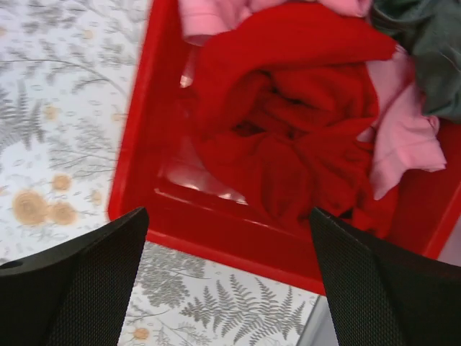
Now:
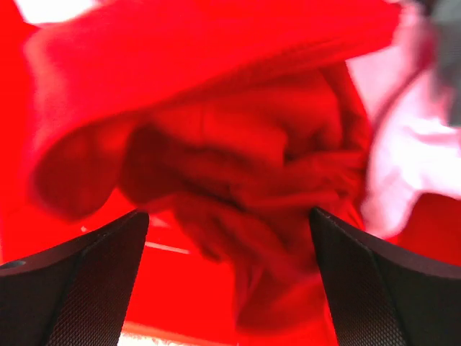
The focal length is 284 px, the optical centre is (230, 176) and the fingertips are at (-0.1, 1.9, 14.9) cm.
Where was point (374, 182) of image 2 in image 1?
[378, 156]
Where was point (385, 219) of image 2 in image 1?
[386, 181]
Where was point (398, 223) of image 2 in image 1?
[394, 185]
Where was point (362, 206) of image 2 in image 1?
[370, 172]
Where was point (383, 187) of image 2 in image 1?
[384, 160]
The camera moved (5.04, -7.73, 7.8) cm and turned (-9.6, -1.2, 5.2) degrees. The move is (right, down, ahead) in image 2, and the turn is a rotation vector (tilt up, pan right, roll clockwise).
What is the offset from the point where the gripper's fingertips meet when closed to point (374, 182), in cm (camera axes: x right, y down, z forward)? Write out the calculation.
Match in image 1: (378, 156)
Lens distortion: small
Corrected for the turn = (378, 156) rotated by (9.6, 1.2, -5.2) degrees = (386, 92)
Shift in y = 92 - 182 = -90 px
Pixels from centre = 92 - 176 = -84 px
Depth = (focal length * move down - pixels from centre * move ahead) / shift = (284 * (-7.73) - (-84) * 7.8) / (-90) = (-2195.32 - (-655.2)) / (-90) = -1540.12 / (-90) = 17.1 cm
Right of the camera = (x - centre x) * depth / focal length = (374 - 230) * 17.1 / 284 = 8.7 cm
Down from the camera = (y - centre y) * depth / focal length = (182 - 176) * 17.1 / 284 = 0.4 cm
Offset = (right, down, depth) - fingertips = (8.7, 0.4, 17.1) - (-0.1, 1.9, 14.9) = (8.8, -1.5, 2.2) cm
Between the fingers? no
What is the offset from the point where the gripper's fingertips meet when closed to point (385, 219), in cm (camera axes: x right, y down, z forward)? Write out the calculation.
Match in image 1: (386, 181)
Lens distortion: small
Corrected for the turn = (386, 181) rotated by (9.6, 1.2, -5.2) degrees = (394, 118)
Shift in y = 118 - 219 = -101 px
Pixels from centre = 118 - 176 = -58 px
Depth = (focal length * move down - pixels from centre * move ahead) / shift = (284 * (-7.73) - (-58) * 7.8) / (-101) = (-2195.32 - (-452.4)) / (-101) = -1742.92 / (-101) = 17.3 cm
Right of the camera = (x - centre x) * depth / focal length = (385 - 230) * 17.3 / 284 = 9.4 cm
Down from the camera = (y - centre y) * depth / focal length = (219 - 176) * 17.3 / 284 = 2.6 cm
Offset = (right, down, depth) - fingertips = (9.4, 2.6, 17.3) - (-0.1, 1.9, 14.9) = (9.5, 0.7, 2.4) cm
Between the fingers? no
